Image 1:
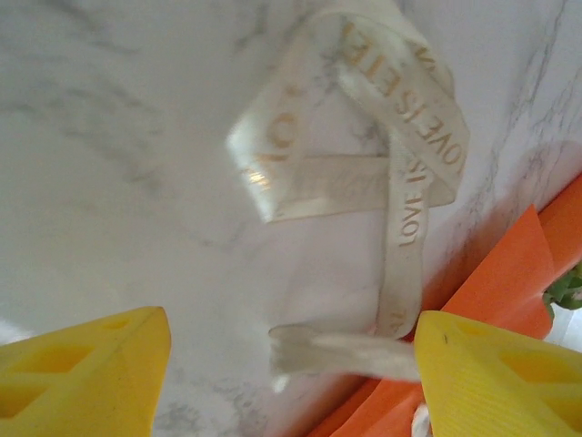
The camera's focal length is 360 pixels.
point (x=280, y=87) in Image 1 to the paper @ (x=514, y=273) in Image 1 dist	219 millimeters
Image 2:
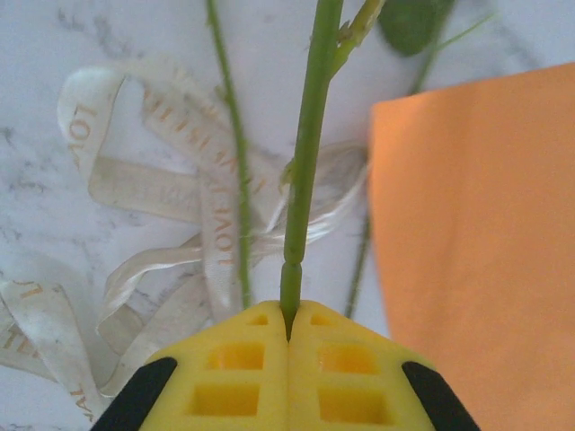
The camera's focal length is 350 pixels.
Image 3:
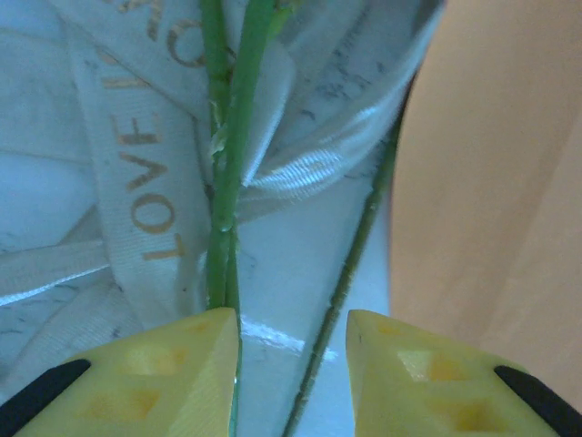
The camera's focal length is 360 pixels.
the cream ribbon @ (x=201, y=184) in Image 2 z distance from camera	193 millimeters
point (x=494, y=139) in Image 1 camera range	198 millimeters
